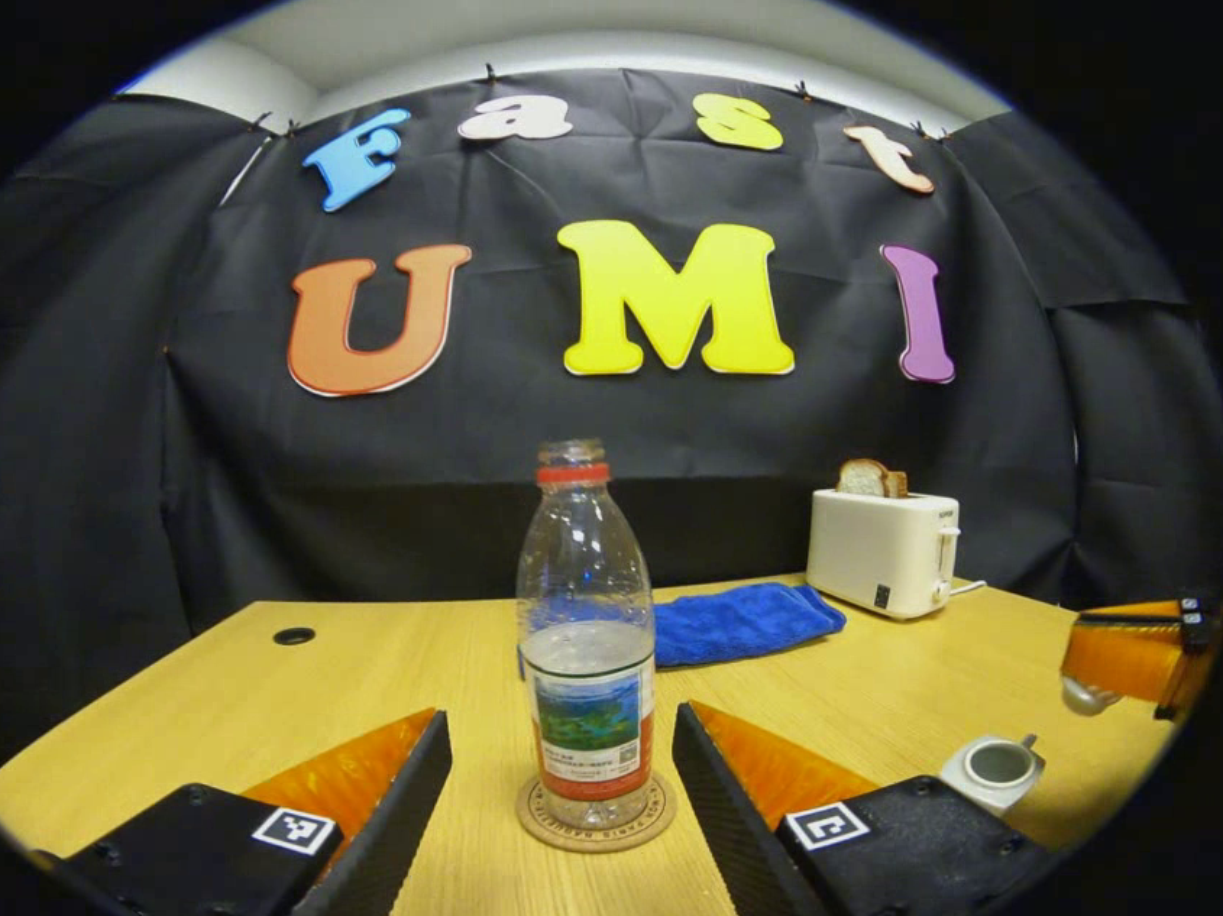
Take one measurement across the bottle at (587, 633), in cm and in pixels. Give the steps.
Real size: about 5.0 cm
Opposite edges: (519, 637), (653, 631)
Size in pixels = sqrt((653 - 519)^2 + (637 - 631)^2) = 134 px
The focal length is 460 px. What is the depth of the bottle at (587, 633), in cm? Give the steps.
Depth = focal length * real size / size in pixels = 460 * 5.0 / 134 = 17.2 cm
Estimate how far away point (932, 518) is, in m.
0.37
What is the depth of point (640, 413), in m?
0.55
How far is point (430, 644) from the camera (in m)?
0.42
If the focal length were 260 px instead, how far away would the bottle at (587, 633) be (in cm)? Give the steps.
Depth = focal length * real size / size in pixels = 260 * 5.0 / 134 = 9.7 cm
